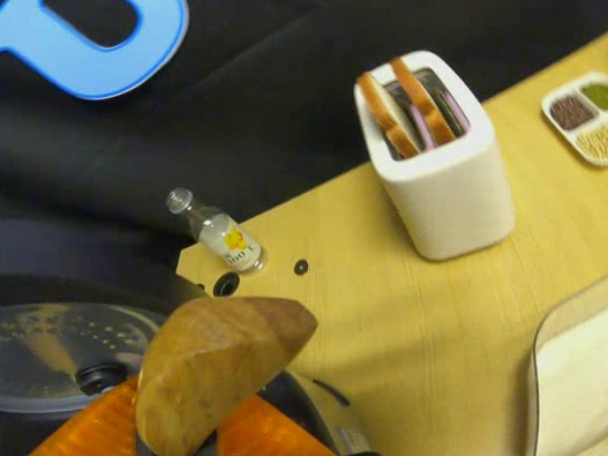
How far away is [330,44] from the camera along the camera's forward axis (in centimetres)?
52.5

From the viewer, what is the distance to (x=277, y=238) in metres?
0.632

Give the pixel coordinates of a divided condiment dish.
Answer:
[598, 116]

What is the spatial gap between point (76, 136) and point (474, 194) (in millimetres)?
577

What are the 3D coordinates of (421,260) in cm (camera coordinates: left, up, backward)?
(-15.5, -4.7, -46.4)

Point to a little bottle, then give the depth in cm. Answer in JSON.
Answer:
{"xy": [220, 231], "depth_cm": 51.6}

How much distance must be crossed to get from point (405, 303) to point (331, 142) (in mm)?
358

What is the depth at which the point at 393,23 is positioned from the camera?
1.682 feet

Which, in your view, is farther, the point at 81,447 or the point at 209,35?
the point at 209,35

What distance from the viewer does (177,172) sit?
614mm

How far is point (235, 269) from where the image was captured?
595 millimetres

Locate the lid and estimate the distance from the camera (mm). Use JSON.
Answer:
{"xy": [31, 352], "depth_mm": 165}

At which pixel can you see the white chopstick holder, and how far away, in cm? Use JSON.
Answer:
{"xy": [440, 156], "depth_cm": 32.1}

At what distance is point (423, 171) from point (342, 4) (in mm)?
359

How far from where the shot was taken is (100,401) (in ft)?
0.317

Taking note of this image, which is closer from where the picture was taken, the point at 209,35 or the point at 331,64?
the point at 209,35

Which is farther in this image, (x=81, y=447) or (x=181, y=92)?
(x=181, y=92)

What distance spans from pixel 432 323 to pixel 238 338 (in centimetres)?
37.2

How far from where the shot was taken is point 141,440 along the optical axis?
3.11 inches

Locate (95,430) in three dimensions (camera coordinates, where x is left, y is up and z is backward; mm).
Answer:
(52, -68, -79)

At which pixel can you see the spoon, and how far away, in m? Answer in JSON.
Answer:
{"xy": [215, 364], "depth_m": 0.078}

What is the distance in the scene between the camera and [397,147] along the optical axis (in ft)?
1.166
